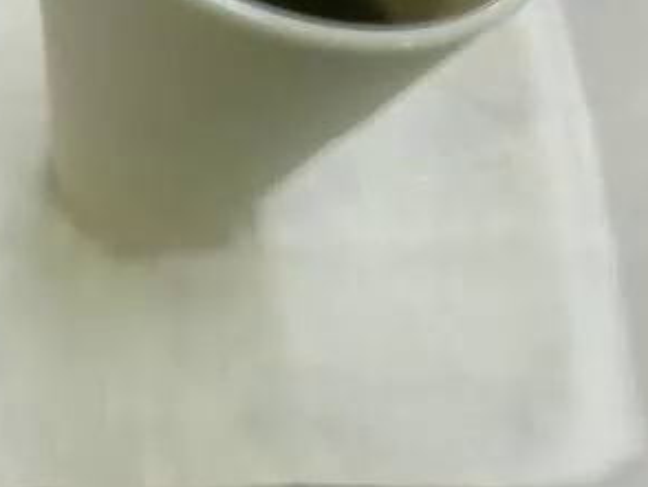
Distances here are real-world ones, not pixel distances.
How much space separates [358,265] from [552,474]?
10.8 centimetres

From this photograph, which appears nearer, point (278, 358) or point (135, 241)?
point (135, 241)

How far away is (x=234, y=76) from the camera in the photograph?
0.116 m

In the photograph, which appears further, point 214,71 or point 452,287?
point 452,287

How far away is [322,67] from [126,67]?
34 mm

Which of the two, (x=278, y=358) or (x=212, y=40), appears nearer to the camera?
(x=212, y=40)

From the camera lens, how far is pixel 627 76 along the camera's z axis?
360 millimetres

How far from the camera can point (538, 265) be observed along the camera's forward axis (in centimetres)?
30.6

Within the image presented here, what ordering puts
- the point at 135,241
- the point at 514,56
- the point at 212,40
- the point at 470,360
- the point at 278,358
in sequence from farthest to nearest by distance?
the point at 514,56
the point at 470,360
the point at 278,358
the point at 135,241
the point at 212,40

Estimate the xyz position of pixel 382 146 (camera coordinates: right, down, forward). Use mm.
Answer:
(22, -36, 293)

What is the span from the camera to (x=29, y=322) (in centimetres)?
23.0

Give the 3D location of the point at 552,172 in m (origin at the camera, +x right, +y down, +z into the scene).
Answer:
(0.096, -0.030, 0.325)

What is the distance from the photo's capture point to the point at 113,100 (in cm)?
14.1

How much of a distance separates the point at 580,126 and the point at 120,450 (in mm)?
236

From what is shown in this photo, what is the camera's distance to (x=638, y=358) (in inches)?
12.48

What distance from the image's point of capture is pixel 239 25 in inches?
3.94

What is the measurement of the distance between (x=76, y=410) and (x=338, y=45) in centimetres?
16.3

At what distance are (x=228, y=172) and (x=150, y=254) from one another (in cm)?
8.9

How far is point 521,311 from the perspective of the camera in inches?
11.65

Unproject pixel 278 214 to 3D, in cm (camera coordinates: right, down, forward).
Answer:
(-1.5, -1.0, 27.1)

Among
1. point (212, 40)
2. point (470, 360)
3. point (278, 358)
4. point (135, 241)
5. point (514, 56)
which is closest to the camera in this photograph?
point (212, 40)

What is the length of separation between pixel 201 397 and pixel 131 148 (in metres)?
0.108

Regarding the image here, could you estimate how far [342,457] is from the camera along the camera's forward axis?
0.250 metres
